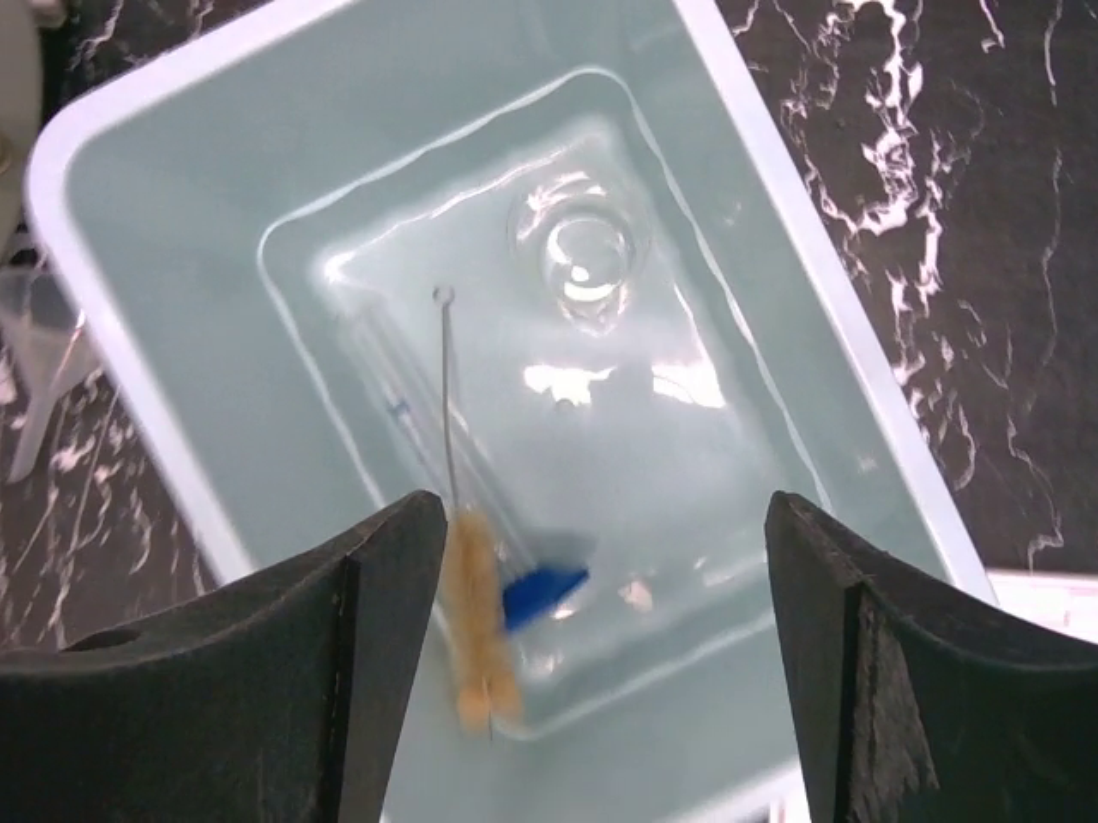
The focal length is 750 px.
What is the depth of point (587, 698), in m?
0.34
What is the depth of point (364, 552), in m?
0.11
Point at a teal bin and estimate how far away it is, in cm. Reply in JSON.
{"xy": [508, 158], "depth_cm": 35.5}
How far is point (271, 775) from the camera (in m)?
0.08
